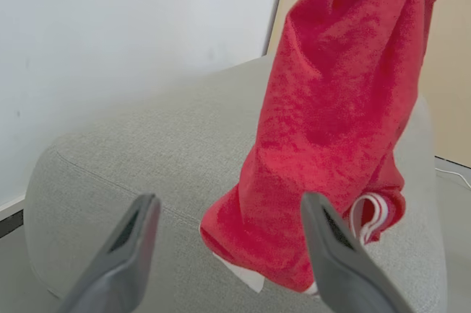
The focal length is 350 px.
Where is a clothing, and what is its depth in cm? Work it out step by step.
Pixel: (344, 80)
Endpoints: (274, 58), (409, 114)
Size in pixels = √((409 − 274)² + (114 − 58)²) = 146 px
Real size ≈ 8.2 cm
Depth = focal length × real size / size in pixels = 350 × 8.2 / 146 = 19.7 cm
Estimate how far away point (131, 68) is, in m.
0.897
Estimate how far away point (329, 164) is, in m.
0.204
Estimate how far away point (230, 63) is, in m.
1.412
